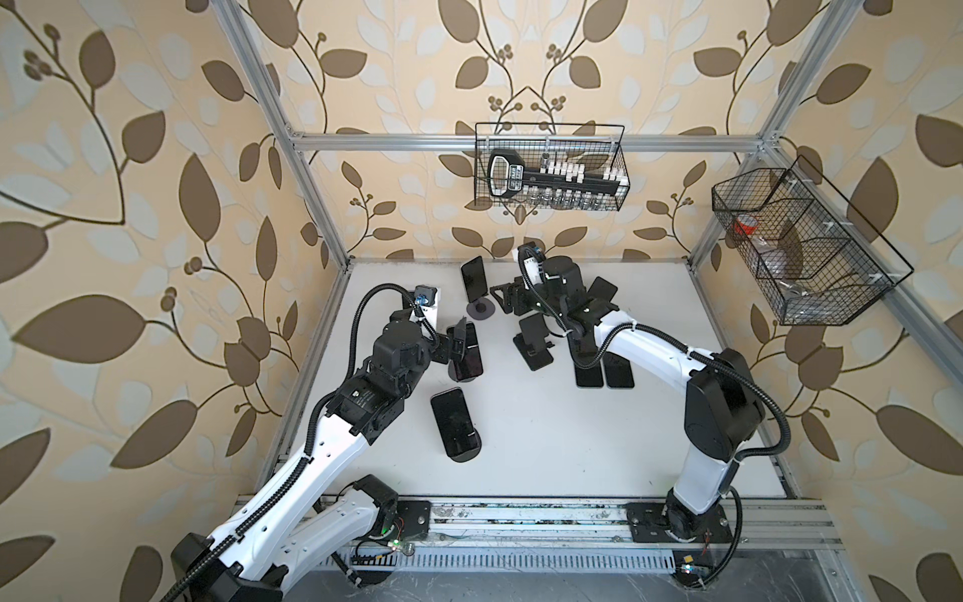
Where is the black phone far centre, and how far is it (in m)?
(473, 265), 0.976 m
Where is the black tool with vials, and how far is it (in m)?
(557, 182), 0.856 m
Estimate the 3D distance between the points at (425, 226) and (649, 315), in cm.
73.4
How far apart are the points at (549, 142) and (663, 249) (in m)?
0.576
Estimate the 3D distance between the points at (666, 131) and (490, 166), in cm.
46.4
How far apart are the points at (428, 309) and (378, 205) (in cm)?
62.6
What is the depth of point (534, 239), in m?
1.234
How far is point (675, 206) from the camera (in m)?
1.101
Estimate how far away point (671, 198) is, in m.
1.081
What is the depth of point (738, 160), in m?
0.995
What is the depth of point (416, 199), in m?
1.088
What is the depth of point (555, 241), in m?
1.212
